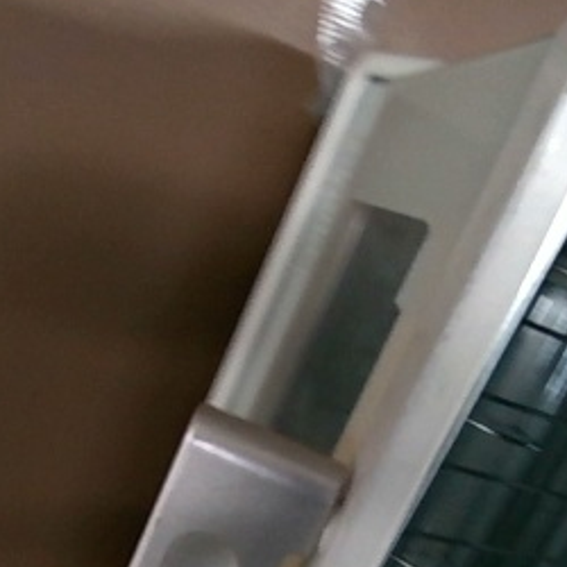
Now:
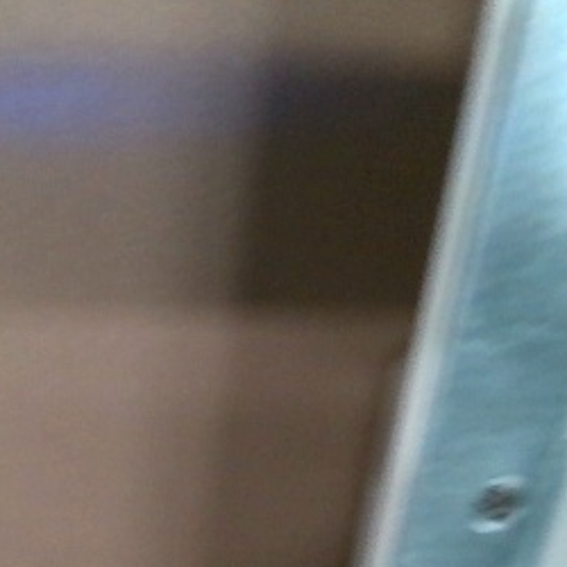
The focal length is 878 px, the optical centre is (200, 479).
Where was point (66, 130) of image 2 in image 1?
out of view
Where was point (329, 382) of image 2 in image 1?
out of view
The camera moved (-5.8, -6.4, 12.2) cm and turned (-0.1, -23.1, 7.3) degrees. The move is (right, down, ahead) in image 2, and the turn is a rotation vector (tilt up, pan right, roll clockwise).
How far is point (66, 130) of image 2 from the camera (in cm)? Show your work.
Same point in image 1: out of view, so can't triangulate
Estimated depth ≈ 11.2 cm
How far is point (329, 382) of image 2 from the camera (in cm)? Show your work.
Same point in image 1: out of view, so can't triangulate
Estimated depth ≈ 13.3 cm
